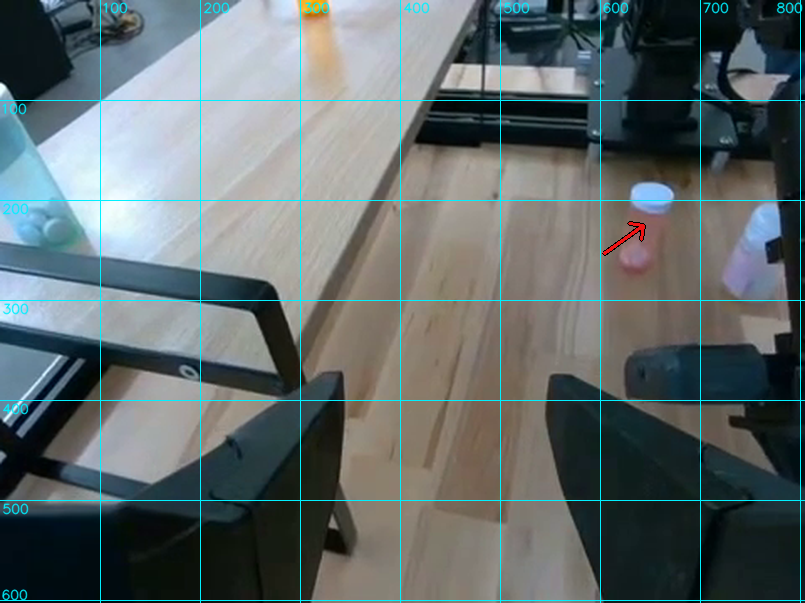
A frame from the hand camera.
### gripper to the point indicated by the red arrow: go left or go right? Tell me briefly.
Hmm, right.

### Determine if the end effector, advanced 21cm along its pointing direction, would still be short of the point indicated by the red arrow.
yes

